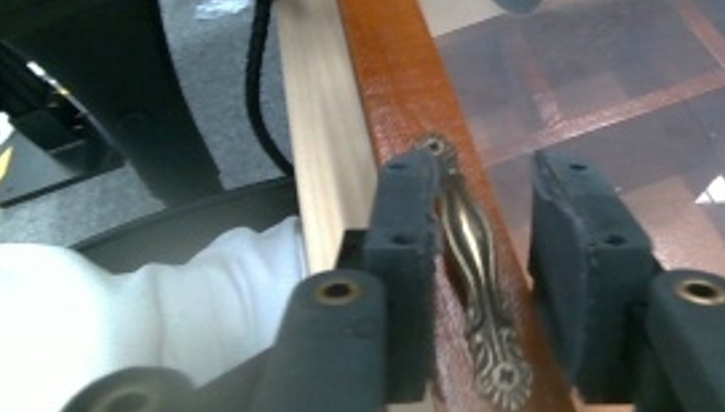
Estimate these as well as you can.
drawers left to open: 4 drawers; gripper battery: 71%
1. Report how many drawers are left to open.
There are 4 drawers left to open.
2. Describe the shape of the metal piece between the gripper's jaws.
Long and slender, with ornate ends
3. Depth order question: does the point at (678, 119) come after the brass handle at (496, 357) going away from the camera? Reply YES or NO.
YES.
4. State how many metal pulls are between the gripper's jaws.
One
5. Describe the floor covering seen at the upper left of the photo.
Grey carpet
